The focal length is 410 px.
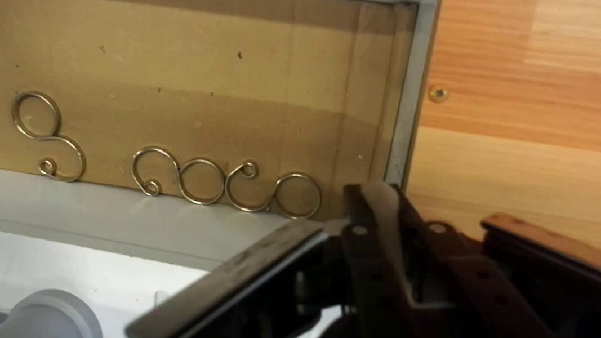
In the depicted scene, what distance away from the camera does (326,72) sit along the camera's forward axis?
27.7 cm

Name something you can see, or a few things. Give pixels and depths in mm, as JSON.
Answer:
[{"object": "brown plushie", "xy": [383, 205], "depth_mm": 147}]

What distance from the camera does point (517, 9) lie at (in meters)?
0.168

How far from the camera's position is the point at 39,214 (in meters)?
0.264

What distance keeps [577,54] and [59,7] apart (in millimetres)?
317

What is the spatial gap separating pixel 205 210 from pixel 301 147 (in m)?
0.084

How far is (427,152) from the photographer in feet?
0.602

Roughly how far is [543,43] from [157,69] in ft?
0.787

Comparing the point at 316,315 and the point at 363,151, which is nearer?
the point at 316,315

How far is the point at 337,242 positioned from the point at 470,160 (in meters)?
0.087

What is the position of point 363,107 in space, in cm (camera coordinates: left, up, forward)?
(-4.2, 4.1, 27.7)

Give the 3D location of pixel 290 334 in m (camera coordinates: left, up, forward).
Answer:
(0.003, -0.046, 0.115)

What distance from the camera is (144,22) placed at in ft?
0.947

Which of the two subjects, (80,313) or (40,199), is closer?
(80,313)

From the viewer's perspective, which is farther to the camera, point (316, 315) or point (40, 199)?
point (40, 199)

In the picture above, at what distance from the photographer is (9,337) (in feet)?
0.667

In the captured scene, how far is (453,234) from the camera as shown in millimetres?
125

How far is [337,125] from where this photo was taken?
0.285 metres
